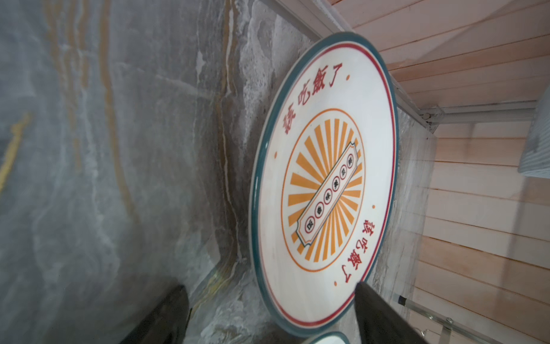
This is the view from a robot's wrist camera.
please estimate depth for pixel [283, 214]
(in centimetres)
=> 13.3
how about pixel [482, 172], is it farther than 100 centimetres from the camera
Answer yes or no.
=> no
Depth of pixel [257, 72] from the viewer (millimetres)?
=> 111
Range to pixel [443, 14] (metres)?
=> 0.224
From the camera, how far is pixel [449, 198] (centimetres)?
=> 51.2
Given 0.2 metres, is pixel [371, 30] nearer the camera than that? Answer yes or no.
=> no
